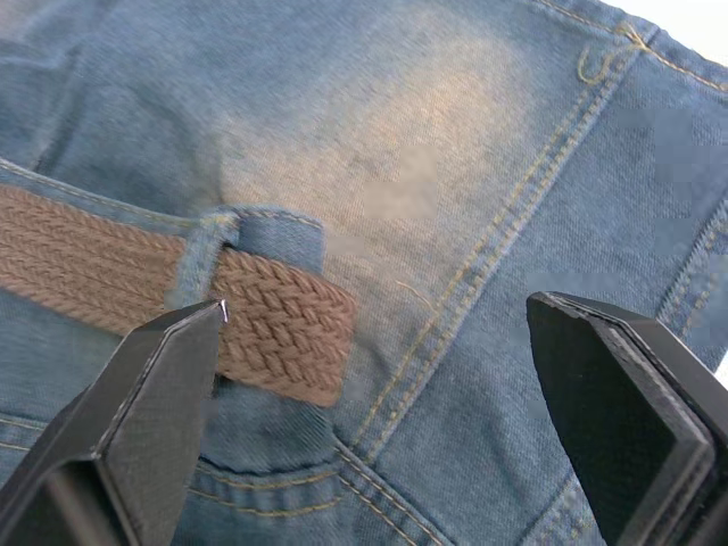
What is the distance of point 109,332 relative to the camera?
0.140 m

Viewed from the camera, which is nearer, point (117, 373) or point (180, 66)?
point (117, 373)

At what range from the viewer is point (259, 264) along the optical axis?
4.82 inches

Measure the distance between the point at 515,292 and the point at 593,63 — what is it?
0.092m

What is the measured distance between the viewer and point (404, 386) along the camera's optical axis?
0.432 ft

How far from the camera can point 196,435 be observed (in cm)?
8.4

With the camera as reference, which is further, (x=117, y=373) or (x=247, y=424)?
(x=247, y=424)

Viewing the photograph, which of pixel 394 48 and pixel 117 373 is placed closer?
pixel 117 373

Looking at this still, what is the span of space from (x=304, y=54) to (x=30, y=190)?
108mm

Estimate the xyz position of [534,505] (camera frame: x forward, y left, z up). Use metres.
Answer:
(0.118, -0.046, -0.064)

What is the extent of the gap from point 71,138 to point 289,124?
0.081 m

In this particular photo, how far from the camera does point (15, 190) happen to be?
147 mm

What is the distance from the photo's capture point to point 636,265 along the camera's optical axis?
13.8 cm

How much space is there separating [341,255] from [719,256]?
0.116 meters

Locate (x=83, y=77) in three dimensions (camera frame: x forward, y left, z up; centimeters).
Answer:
(16.5, 10.6, 7.2)

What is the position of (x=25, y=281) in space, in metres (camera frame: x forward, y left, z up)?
(0.135, 0.104, -0.004)

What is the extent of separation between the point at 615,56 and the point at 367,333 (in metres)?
0.133

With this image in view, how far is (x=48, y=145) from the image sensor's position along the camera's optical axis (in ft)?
0.525

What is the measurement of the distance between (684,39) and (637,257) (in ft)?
0.284

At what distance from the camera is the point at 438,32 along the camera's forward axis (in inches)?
6.67

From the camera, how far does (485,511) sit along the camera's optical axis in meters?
0.120

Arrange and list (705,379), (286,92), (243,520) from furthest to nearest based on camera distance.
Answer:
(286,92), (243,520), (705,379)

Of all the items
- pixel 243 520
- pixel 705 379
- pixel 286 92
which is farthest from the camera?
pixel 286 92
